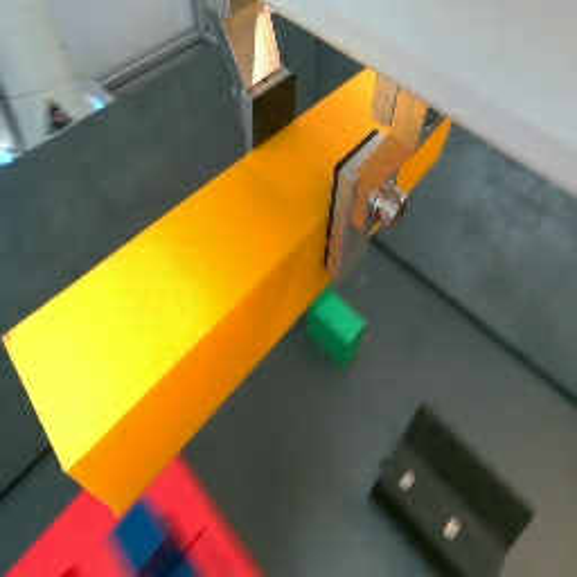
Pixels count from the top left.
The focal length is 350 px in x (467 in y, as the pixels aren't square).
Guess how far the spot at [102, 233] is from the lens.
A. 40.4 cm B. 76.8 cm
A
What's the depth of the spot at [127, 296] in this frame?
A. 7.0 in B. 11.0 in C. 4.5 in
C
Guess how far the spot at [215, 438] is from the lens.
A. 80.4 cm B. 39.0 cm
B
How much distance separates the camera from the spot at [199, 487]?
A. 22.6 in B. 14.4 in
B
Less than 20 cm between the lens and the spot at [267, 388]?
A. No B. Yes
A
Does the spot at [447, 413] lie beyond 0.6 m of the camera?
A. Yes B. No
B
